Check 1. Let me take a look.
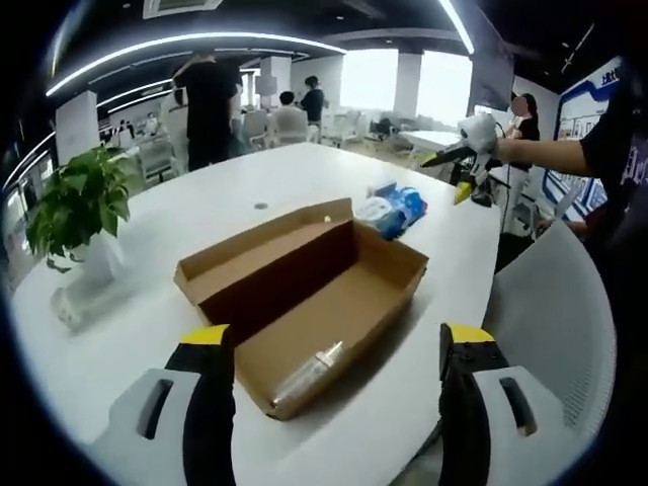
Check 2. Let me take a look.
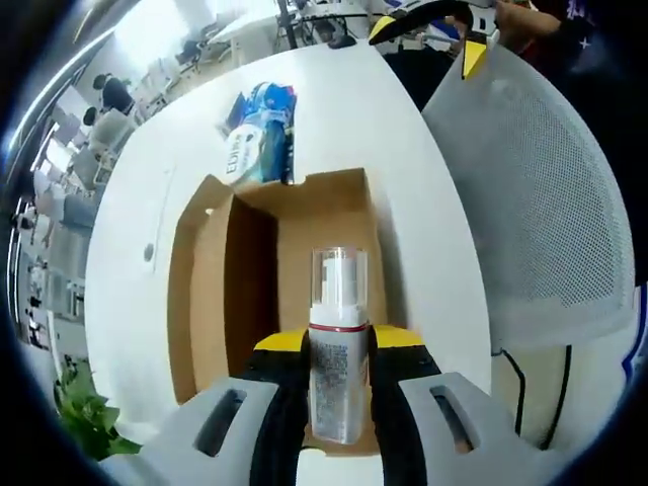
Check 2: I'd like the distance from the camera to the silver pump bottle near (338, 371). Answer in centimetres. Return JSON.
{"result_cm": 9.1}
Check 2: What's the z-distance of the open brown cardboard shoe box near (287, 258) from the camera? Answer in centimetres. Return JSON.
{"result_cm": 28.4}
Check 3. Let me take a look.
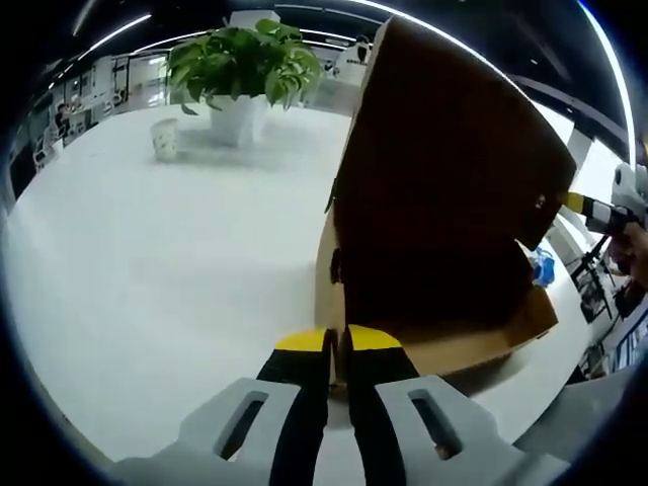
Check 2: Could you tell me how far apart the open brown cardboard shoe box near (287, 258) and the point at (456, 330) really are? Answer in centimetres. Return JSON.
{"result_cm": 24.6}
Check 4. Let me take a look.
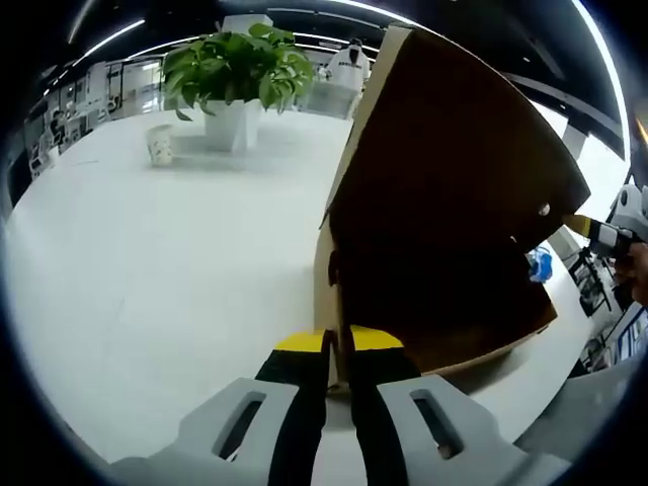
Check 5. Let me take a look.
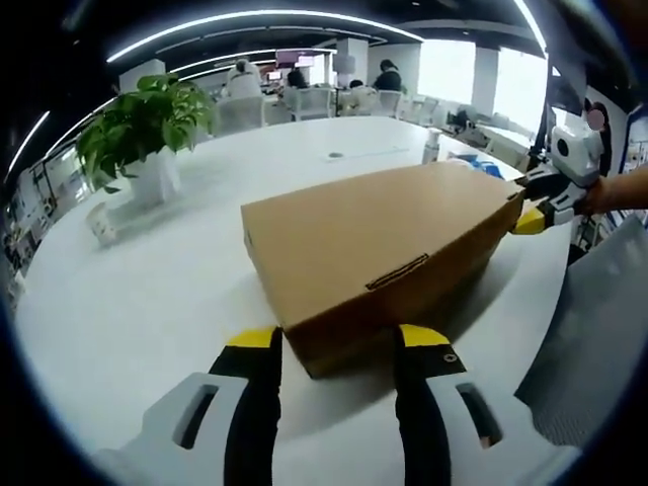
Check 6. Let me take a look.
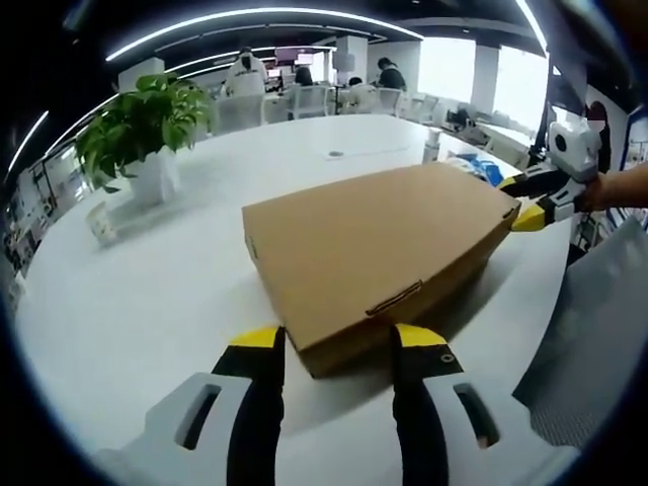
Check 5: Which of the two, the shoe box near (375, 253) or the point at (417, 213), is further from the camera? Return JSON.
{"result": "point at (417, 213)"}
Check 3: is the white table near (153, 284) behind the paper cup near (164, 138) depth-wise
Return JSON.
{"result": false}
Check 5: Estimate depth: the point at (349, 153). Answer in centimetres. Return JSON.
{"result_cm": 57.1}
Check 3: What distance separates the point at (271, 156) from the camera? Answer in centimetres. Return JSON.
{"result_cm": 42.8}
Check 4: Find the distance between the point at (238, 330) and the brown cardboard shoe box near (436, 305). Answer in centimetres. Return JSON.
{"result_cm": 21.3}
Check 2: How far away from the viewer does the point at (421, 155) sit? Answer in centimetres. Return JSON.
{"result_cm": 31.4}
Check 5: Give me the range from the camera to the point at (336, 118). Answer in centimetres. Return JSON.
{"result_cm": 101.8}
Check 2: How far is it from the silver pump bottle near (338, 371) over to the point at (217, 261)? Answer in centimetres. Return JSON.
{"result_cm": 18.7}
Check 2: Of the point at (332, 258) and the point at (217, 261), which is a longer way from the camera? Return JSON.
{"result": "point at (217, 261)"}
